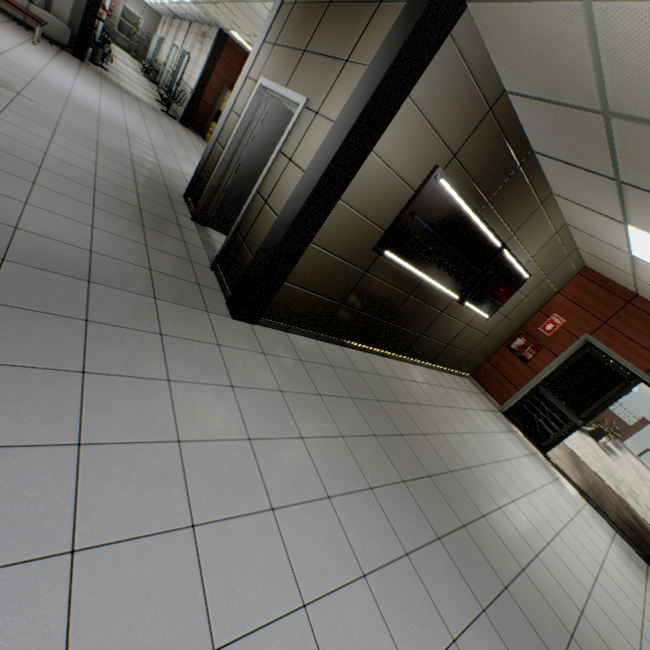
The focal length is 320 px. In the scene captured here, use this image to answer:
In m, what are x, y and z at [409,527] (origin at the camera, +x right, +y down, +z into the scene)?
(0.68, 1.62, 2.59)

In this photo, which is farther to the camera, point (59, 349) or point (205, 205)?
point (205, 205)

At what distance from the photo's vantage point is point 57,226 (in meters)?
2.90

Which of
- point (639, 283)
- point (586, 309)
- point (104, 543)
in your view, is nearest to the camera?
point (104, 543)

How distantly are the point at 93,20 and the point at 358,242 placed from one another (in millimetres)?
12267

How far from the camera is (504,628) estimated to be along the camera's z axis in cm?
236

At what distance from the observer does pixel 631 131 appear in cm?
249

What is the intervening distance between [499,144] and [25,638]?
486cm

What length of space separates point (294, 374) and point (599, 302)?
21.0 ft

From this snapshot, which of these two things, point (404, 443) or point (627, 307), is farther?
point (627, 307)

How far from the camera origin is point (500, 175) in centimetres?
386

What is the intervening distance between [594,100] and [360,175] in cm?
183

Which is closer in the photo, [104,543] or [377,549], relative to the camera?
[104,543]

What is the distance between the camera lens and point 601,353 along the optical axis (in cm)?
626

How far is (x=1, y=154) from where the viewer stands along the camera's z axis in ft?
10.7

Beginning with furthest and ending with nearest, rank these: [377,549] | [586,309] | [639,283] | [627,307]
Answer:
[586,309] → [627,307] → [639,283] → [377,549]

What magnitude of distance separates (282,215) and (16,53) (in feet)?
25.7

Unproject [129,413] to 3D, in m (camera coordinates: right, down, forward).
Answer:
(-1.16, 0.53, 1.93)

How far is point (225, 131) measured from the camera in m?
4.93

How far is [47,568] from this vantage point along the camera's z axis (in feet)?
4.07

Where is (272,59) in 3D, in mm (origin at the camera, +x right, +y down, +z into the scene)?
(-685, -3479, 4258)

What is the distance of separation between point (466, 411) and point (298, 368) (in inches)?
146

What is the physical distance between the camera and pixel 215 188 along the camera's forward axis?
4836 millimetres
